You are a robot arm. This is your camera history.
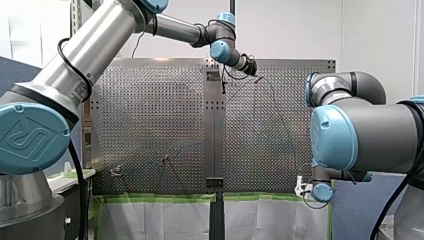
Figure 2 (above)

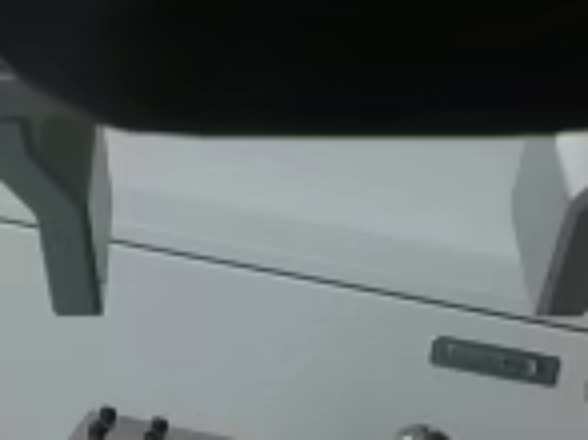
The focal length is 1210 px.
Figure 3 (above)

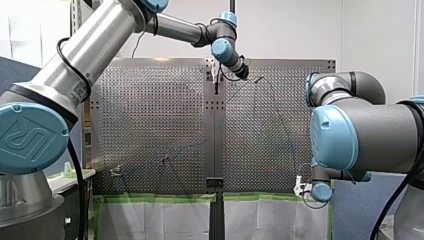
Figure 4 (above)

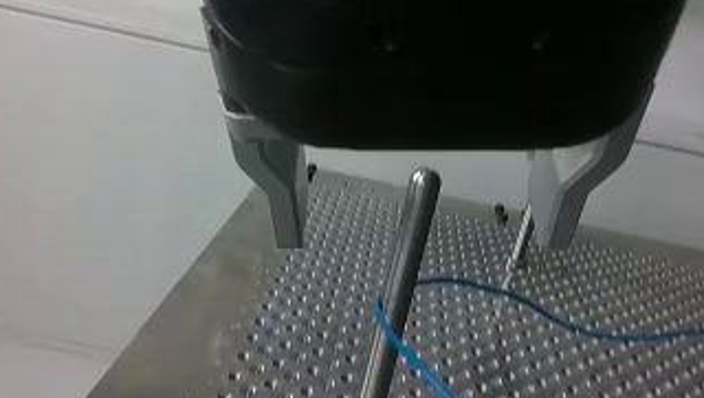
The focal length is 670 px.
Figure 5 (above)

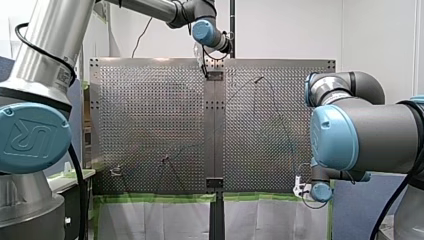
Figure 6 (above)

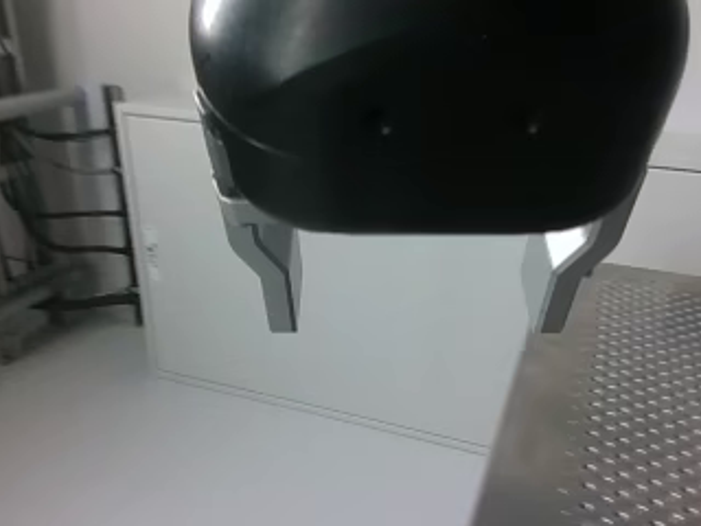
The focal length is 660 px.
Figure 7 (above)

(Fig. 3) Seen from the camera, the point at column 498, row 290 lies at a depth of 46 inches.
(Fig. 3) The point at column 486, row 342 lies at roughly 45 inches from the camera.
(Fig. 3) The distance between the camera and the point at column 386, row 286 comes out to 45 inches.
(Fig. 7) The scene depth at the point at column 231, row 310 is 64 inches.
